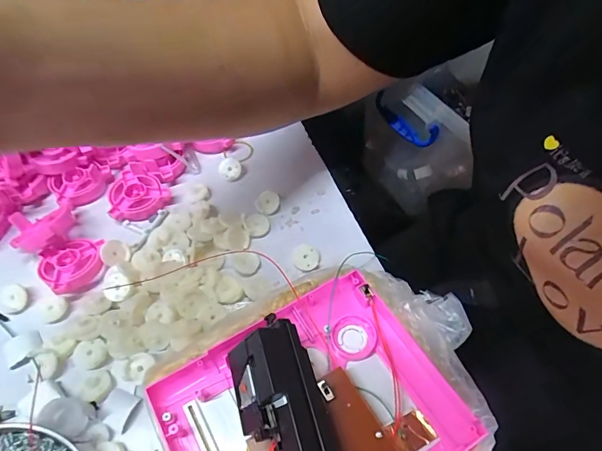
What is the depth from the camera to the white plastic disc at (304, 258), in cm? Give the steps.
Edge pixels: (306, 244), (306, 272)
Real size parallel to the image plane ≈ 2.4 cm
Apparent size = 272 - 244 = 28 px
Focal length ≈ 390 px
Distance from the camera = focal length * real size / apparent size = 390 * 2.4 / 28 = 33.4 cm
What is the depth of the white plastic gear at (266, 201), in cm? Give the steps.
Edge pixels: (255, 203), (280, 203)
Real size parallel to the image plane ≈ 2.4 cm
Apparent size = 280 - 255 = 25 px
Distance from the camera = focal length * real size / apparent size = 390 * 2.4 / 25 = 37.4 cm
